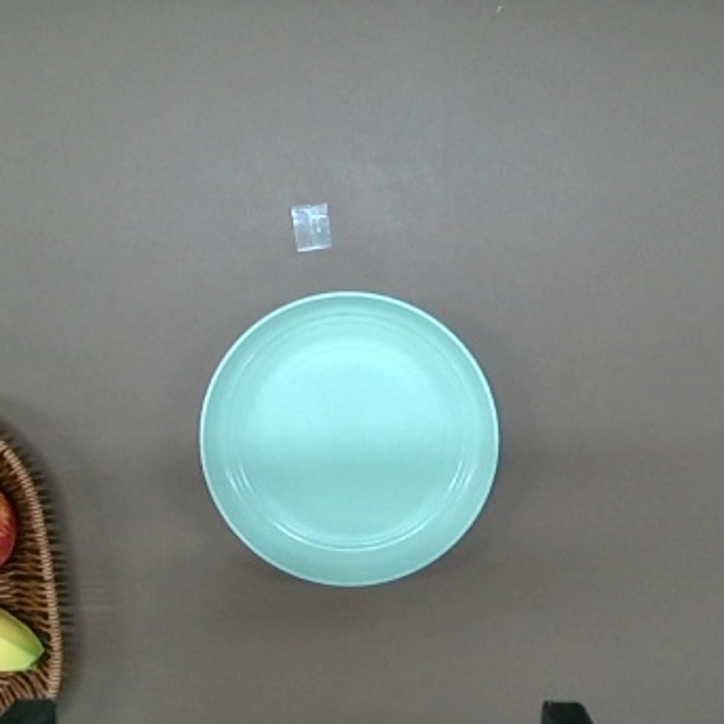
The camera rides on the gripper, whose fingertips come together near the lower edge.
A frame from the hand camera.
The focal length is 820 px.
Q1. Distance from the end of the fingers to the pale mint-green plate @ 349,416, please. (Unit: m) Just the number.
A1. 0.40

